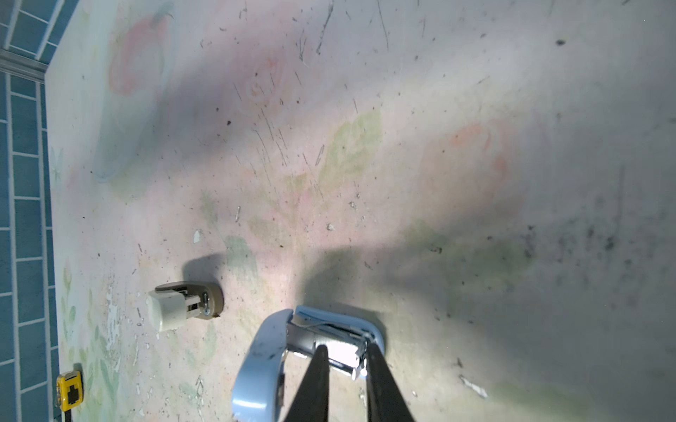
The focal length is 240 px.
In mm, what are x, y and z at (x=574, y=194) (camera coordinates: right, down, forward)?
(85, -9, 87)

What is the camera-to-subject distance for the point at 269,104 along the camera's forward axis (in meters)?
0.17

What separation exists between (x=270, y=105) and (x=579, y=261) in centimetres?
18.2

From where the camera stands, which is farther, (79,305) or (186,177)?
(79,305)

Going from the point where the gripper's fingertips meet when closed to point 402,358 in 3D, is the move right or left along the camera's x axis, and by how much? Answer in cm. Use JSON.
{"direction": "right", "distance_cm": 3.1}

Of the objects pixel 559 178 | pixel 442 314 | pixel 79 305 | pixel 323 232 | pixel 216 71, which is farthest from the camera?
pixel 79 305

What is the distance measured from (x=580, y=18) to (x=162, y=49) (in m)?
0.33

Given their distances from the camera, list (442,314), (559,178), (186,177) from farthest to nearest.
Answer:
(186,177)
(442,314)
(559,178)

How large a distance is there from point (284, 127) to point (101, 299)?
40.6 cm

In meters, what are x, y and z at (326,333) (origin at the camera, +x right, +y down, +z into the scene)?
(-0.009, 0.056, 0.127)

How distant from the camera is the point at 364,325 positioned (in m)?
0.13

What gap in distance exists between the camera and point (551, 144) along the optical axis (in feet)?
0.30

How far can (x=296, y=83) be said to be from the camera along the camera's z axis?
0.15 meters

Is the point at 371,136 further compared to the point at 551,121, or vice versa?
the point at 371,136

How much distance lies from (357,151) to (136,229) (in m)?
0.30

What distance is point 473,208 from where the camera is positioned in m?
0.10

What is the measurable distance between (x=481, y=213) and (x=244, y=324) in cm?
17.7

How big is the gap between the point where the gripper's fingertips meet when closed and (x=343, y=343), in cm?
2.7

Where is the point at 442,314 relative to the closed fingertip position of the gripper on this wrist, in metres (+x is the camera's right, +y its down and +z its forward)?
(0.047, -0.010, 0.017)

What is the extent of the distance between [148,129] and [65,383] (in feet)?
1.43

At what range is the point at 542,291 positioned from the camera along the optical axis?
0.303 ft

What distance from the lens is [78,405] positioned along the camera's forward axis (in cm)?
40.0

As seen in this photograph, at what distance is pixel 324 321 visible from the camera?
0.14 meters

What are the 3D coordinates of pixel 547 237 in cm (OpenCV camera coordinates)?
(7.8, 0.6, 9.2)

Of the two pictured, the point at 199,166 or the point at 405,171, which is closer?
the point at 405,171

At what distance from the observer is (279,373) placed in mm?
94

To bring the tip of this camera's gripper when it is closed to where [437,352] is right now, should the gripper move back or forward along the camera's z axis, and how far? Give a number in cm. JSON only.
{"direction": "forward", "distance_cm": 1.8}
